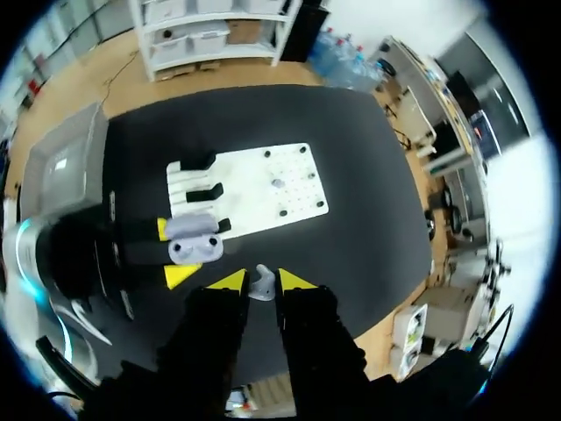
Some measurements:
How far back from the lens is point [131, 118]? Approximately 31.9 centimeters
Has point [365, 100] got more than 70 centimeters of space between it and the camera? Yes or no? No
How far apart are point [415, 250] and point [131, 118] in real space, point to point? Approximately 85.0 centimeters
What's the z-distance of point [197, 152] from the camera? Approximately 33.8 centimeters
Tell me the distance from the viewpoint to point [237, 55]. Approximately 122.0 centimeters
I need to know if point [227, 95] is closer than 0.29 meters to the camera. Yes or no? No
